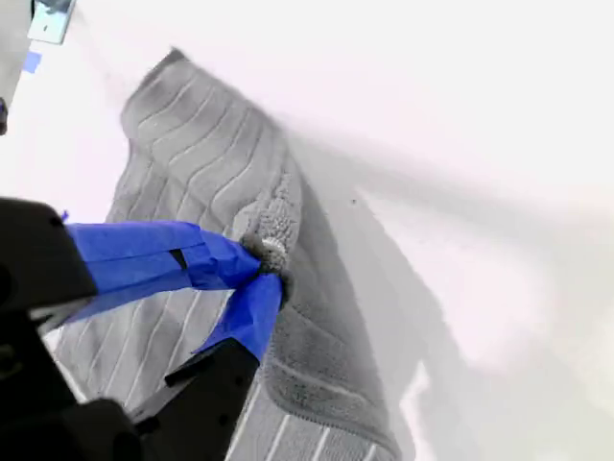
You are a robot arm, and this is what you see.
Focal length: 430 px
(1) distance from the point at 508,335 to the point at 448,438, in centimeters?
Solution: Around 5.3 centimeters.
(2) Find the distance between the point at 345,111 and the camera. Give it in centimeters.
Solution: 23.2 centimeters.
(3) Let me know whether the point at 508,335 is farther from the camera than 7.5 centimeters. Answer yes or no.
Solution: Yes.
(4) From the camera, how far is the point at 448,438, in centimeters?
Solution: 19.1 centimeters, roughly.
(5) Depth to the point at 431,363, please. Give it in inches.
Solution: Estimated at 7.8 inches.
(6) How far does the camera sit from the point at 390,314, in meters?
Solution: It's roughly 0.209 meters from the lens.
